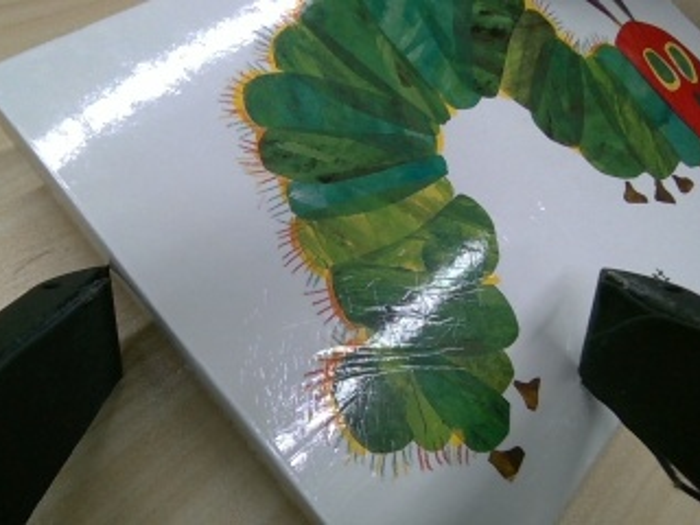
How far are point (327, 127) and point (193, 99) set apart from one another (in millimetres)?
27

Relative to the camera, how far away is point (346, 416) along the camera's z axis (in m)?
0.079

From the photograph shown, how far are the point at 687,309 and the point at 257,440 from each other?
70 millimetres

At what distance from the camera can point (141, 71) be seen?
0.089m

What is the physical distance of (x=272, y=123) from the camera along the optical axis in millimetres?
93

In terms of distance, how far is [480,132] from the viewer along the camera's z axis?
11.1cm

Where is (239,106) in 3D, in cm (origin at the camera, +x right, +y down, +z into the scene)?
(-2.2, -3.1, 9.2)

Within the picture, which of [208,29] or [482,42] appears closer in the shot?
[208,29]

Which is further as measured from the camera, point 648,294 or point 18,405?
point 648,294

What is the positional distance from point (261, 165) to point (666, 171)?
0.116 metres

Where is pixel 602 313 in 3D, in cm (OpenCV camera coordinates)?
(4.6, 0.9, 9.0)

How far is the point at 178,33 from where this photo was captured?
9.4cm

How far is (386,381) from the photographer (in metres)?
0.083

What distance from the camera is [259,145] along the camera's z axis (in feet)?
0.297

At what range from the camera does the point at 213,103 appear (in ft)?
0.298

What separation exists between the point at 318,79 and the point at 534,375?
73mm

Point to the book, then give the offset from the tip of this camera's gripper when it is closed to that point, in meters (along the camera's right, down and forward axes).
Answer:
(357, 219), offset (0.002, -0.016, -0.023)

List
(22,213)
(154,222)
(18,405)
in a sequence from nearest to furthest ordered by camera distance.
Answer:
1. (18,405)
2. (154,222)
3. (22,213)
